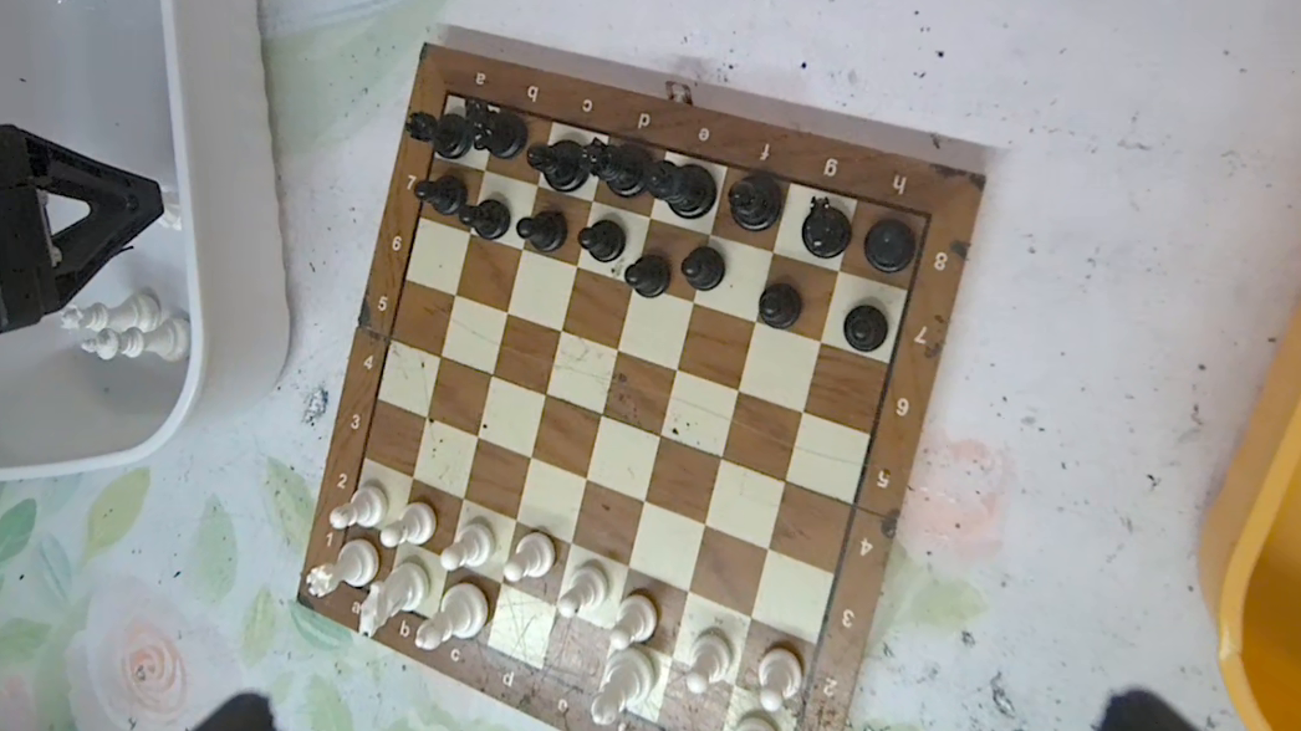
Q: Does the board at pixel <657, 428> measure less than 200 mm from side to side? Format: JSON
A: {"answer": false}
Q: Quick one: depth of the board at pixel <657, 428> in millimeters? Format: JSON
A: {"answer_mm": 328}
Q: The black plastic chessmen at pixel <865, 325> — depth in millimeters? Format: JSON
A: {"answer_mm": 303}
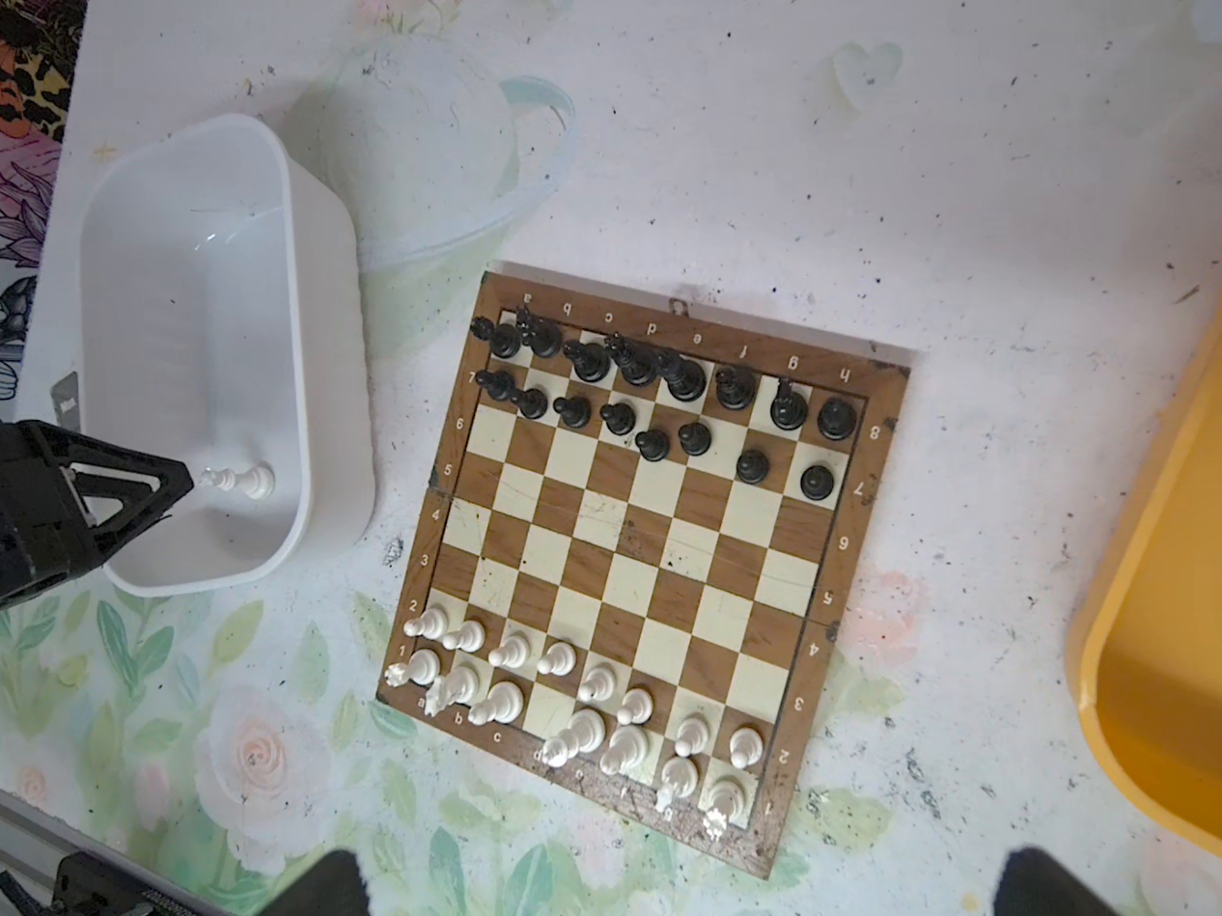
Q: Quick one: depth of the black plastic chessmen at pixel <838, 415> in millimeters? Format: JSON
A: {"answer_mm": 303}
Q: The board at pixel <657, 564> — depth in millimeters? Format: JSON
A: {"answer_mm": 334}
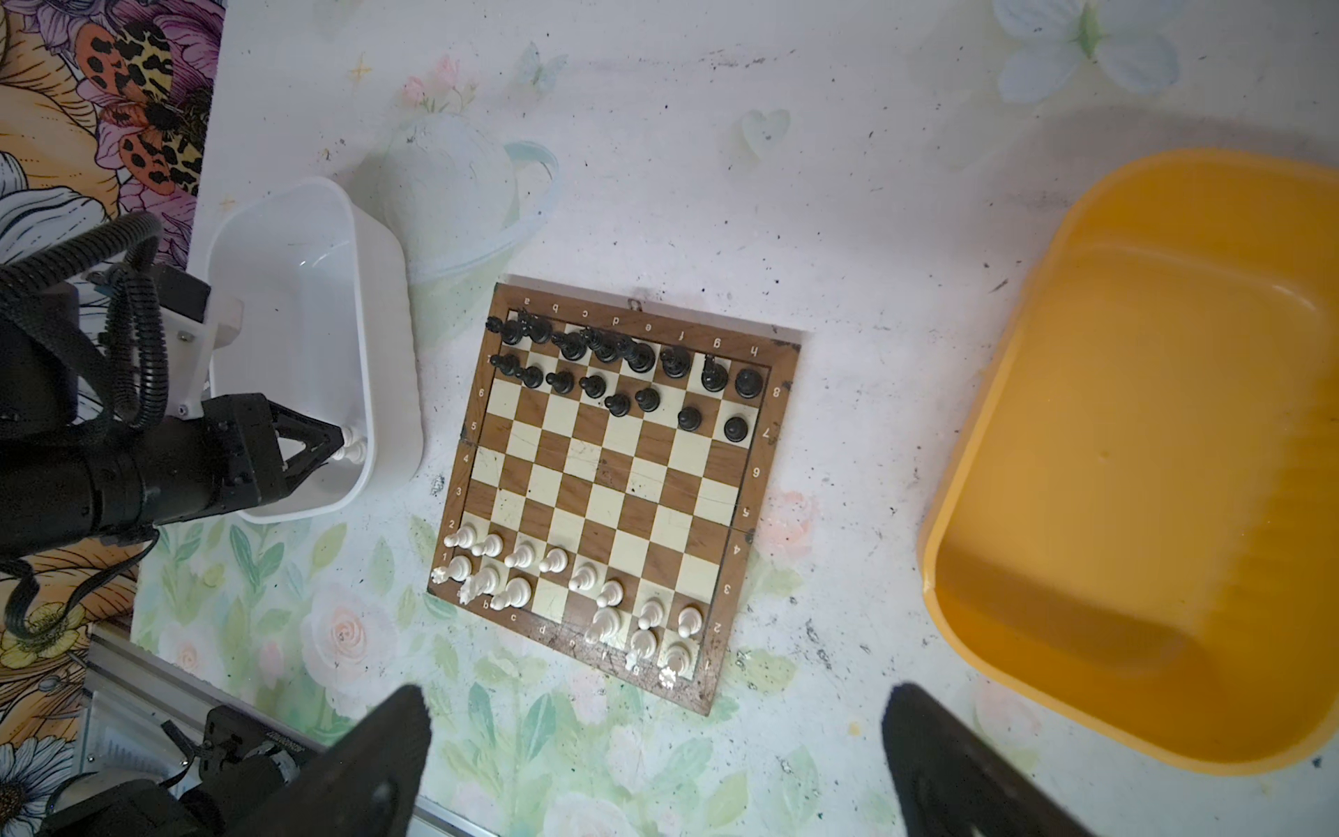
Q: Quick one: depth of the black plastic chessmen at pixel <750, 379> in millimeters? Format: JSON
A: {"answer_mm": 307}
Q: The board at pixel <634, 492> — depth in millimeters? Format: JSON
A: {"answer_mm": 332}
